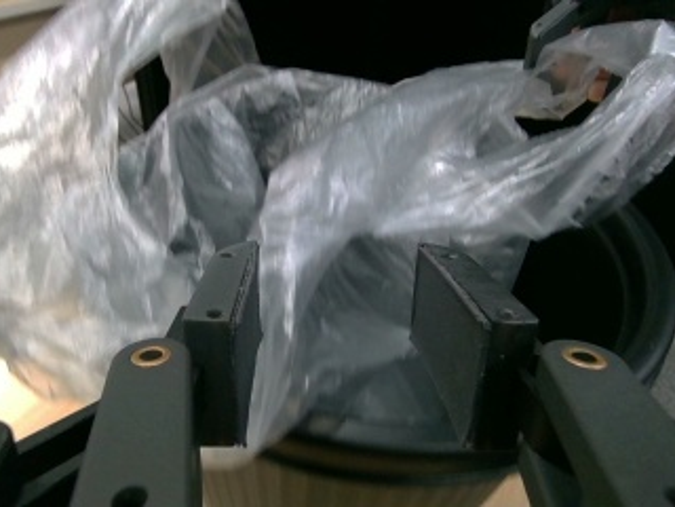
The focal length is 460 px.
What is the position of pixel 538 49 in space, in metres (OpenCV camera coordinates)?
(0.105, -0.107, 0.249)

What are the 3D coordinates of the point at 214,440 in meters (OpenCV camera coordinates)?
(-0.021, 0.032, 0.077)

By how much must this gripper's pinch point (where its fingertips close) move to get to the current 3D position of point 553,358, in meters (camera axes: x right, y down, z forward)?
(0.032, 0.008, -0.045)

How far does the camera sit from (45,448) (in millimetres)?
61

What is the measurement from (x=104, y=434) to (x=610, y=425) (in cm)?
6.0

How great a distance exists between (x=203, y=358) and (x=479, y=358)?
4.5 centimetres

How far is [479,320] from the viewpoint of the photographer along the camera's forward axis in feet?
0.242

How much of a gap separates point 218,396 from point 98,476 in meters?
0.029

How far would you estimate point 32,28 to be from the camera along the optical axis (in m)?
1.492

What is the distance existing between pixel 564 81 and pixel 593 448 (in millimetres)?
249

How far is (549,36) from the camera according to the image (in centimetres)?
24.9

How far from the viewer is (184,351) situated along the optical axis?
0.071m

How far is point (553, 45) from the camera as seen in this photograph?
0.820 feet

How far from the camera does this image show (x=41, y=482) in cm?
5.9

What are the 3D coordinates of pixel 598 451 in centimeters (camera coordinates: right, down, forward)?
(2.8, 2.1, 5.2)

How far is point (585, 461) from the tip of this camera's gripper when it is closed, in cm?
6.9

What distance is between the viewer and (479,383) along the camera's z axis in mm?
75

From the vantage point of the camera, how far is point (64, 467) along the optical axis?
0.061 m

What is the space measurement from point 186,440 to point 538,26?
0.268 meters
